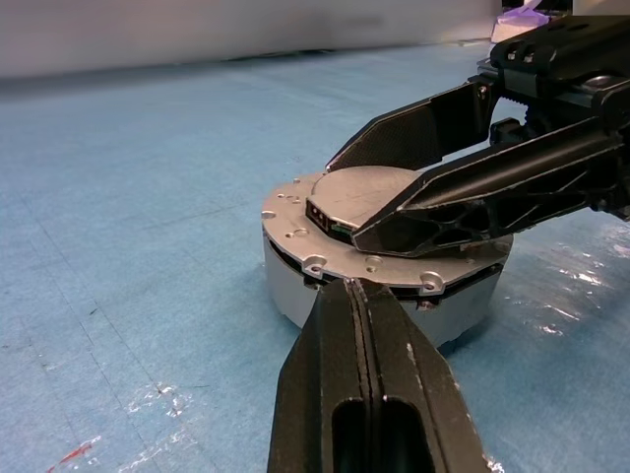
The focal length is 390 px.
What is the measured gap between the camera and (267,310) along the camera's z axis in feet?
0.580

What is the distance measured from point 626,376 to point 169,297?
20.1 centimetres

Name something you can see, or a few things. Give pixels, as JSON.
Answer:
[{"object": "grey motor housing", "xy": [295, 297]}]

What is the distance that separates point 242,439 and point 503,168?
11.9cm

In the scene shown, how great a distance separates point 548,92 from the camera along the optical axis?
121 mm

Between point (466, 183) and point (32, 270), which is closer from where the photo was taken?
point (466, 183)

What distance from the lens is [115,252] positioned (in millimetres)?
202

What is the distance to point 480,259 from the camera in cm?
11.8

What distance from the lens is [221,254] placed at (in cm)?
20.4

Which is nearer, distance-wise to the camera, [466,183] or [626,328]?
[466,183]

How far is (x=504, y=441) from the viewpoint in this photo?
0.431 feet

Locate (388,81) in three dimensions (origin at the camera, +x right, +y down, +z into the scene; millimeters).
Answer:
(94, -206, 501)

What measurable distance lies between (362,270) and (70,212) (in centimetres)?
19.6

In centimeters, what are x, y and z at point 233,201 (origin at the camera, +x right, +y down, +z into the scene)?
(-5.2, -2.4, 24.6)

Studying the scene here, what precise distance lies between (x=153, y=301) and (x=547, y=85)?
6.92 inches

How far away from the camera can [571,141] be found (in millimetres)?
105

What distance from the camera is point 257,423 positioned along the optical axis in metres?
0.136

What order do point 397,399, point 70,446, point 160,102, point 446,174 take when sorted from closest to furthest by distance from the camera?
point 397,399 → point 446,174 → point 70,446 → point 160,102
